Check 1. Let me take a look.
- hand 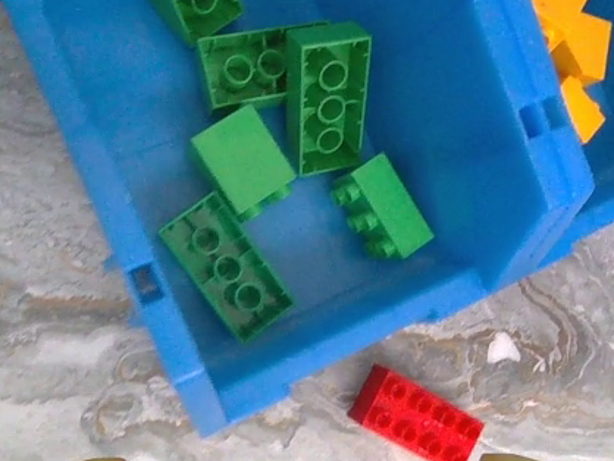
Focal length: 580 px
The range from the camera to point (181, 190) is 27.7 cm.
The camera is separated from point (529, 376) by 32.9 cm.
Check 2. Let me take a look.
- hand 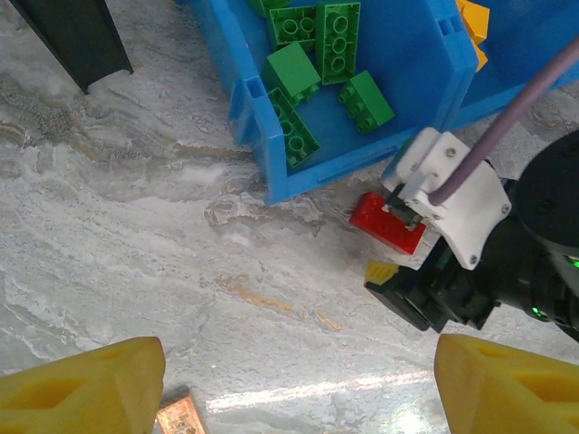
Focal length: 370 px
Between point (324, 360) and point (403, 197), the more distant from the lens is point (324, 360).
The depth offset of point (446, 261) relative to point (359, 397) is -9.8 cm.
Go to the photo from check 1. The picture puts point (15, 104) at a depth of 26.2 cm.
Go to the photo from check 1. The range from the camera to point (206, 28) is 27.7 cm.
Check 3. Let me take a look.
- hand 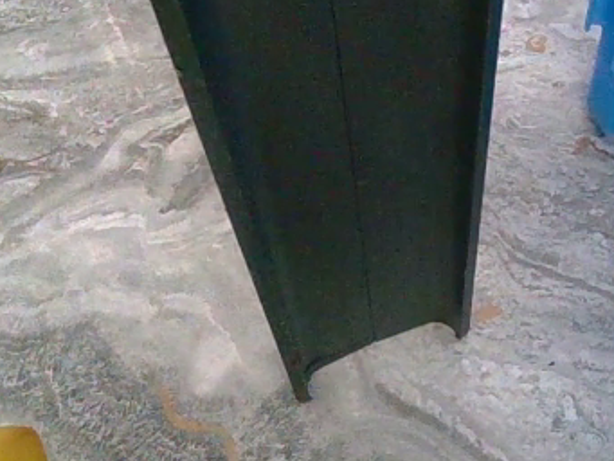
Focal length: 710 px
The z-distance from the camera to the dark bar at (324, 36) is 9.1 cm.
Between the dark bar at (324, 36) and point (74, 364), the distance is 12.0 cm.
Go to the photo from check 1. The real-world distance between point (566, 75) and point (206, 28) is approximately 19.1 cm.
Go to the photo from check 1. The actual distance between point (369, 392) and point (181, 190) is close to 13.8 cm.
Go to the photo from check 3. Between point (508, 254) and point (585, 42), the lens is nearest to point (508, 254).
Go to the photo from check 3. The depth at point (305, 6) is 8.6 cm.
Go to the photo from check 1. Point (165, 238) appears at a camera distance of 25.4 cm.
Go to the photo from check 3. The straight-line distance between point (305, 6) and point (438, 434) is 10.5 cm.
